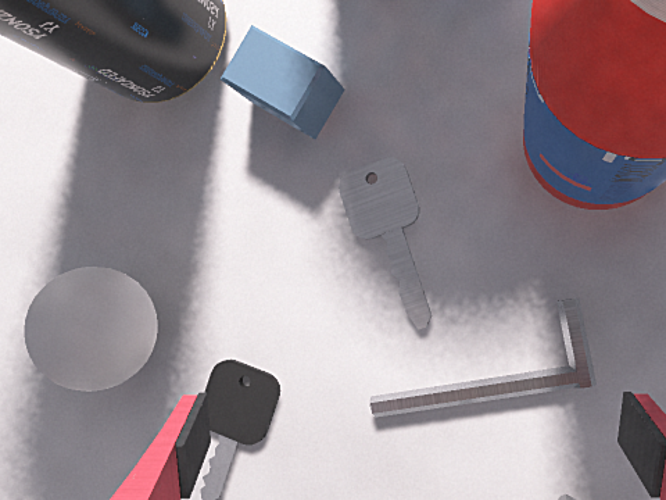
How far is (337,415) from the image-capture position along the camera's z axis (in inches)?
8.97

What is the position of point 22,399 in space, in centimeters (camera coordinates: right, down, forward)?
(-11.1, 5.4, 25.7)

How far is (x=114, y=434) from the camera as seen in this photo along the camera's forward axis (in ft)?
0.81

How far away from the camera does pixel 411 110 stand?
22.8cm

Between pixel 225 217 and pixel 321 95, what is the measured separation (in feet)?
0.18

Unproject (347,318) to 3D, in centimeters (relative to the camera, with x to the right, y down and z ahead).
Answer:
(0.5, 2.3, 22.9)

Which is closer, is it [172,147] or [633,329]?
[633,329]

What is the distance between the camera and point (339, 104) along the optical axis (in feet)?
0.77

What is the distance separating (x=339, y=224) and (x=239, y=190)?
37 mm

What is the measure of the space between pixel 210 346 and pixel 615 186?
142mm

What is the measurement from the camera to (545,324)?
213 mm

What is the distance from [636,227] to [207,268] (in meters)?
0.14

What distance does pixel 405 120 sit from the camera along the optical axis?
228mm

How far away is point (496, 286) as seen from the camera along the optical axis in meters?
0.22

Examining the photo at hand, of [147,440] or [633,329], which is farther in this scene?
[147,440]

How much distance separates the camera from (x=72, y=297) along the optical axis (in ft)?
0.70
